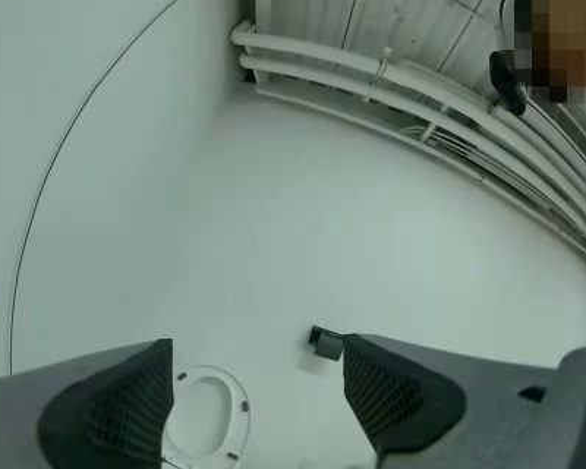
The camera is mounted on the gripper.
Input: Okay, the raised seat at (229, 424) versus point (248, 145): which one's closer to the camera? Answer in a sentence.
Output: From the camera's viewpoint, the closer of the raised seat at (229, 424) and point (248, 145) is the raised seat at (229, 424).
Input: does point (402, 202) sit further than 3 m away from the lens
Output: No.
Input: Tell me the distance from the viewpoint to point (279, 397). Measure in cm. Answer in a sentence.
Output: From where the picture was taken, point (279, 397) is about 99.9 cm away.
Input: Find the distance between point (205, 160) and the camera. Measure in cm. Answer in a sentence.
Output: Relative to the camera, point (205, 160) sits at a depth of 138.9 cm.
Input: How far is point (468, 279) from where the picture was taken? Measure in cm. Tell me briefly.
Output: Point (468, 279) is at a depth of 135.6 cm.
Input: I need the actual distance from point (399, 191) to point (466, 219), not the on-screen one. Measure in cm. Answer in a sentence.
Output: Point (466, 219) lies at a distance from point (399, 191) of about 61.9 cm.
